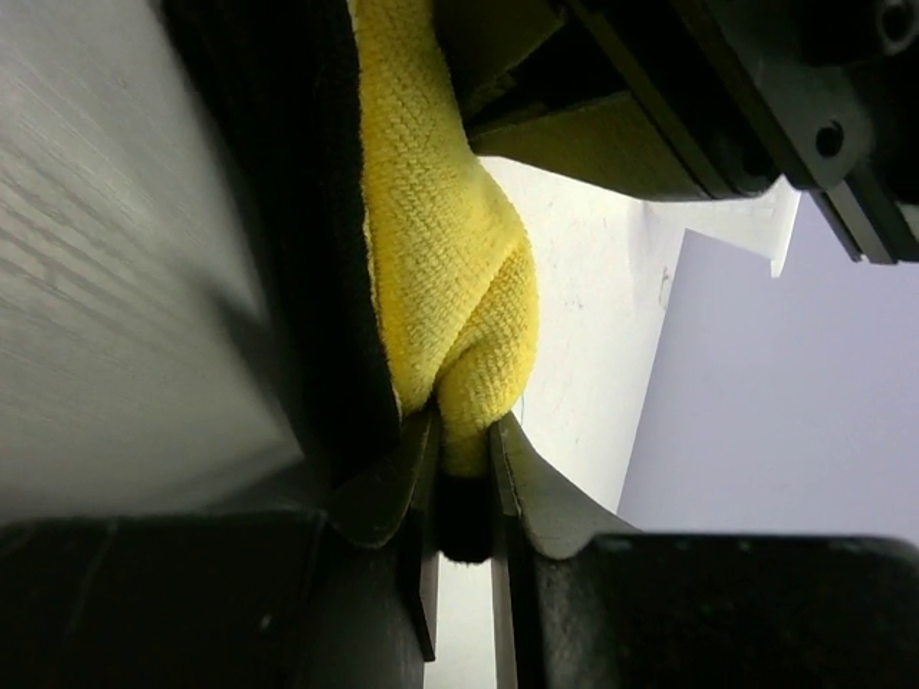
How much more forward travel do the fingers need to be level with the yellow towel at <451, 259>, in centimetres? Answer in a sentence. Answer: The along-axis distance from the fingertips to the yellow towel at <451, 259> works out to 0.8 cm.
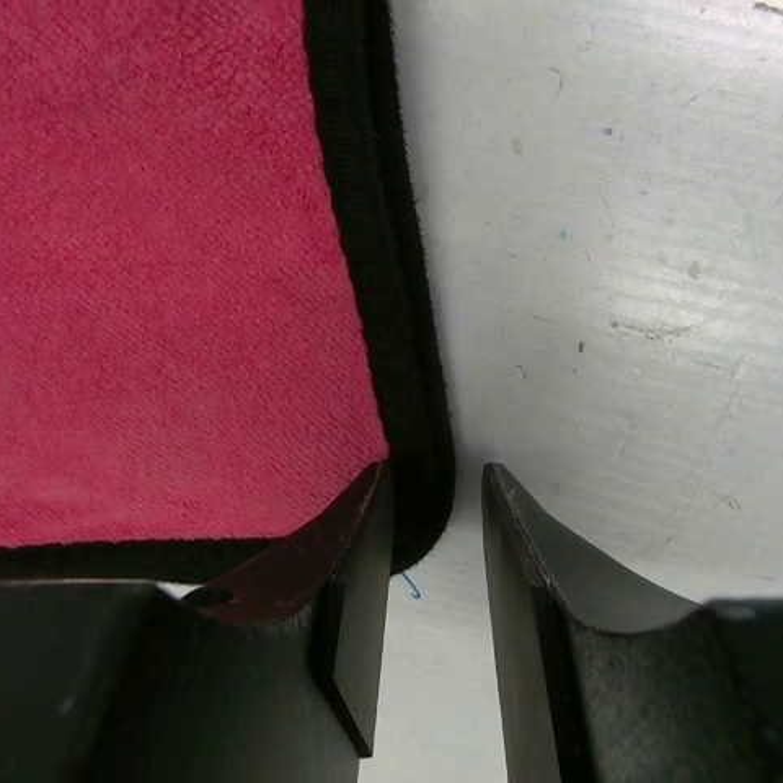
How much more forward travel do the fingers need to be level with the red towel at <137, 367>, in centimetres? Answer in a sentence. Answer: The along-axis distance from the fingertips to the red towel at <137, 367> works out to 1.7 cm.
